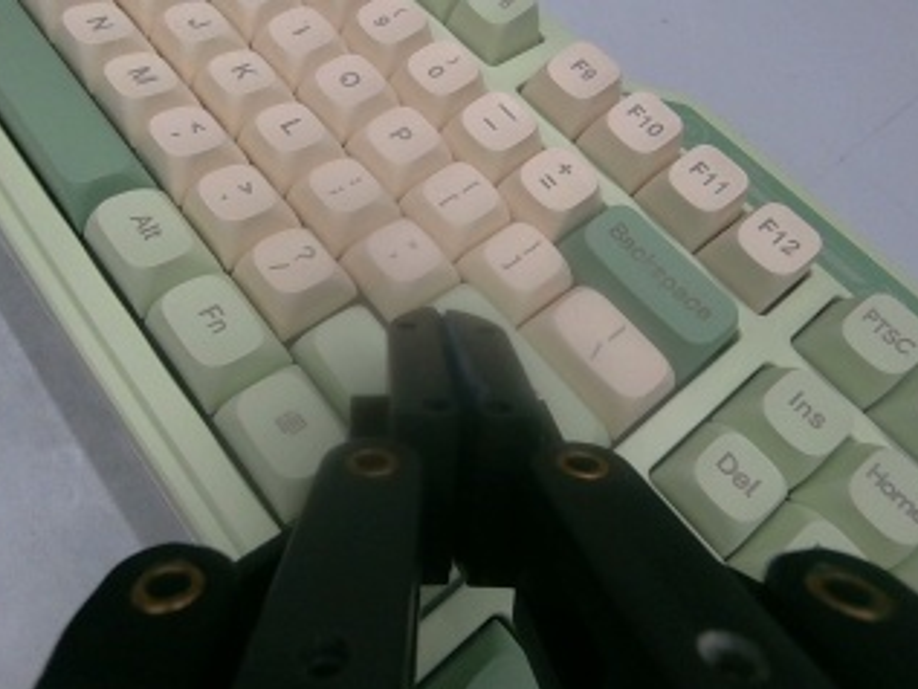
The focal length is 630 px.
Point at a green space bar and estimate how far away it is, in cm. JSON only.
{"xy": [82, 160], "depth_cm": 12.2}
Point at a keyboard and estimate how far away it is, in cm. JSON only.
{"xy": [270, 172], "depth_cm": 13.1}
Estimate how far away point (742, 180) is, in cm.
13.3
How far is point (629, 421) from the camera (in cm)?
11.5
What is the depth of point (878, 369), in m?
0.119
